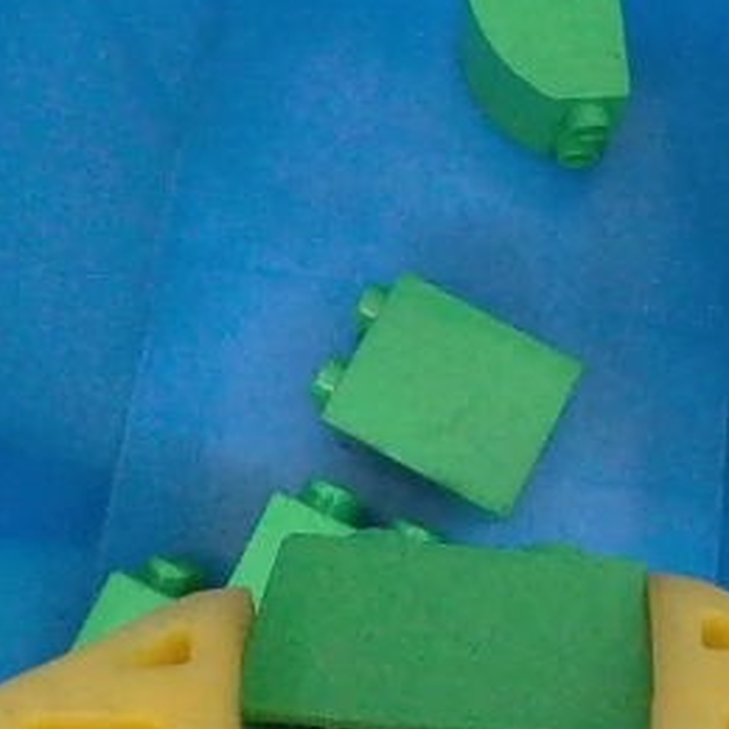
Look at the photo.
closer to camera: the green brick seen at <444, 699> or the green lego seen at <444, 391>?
The green brick.
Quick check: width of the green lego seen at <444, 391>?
I'd say 3.8 cm.
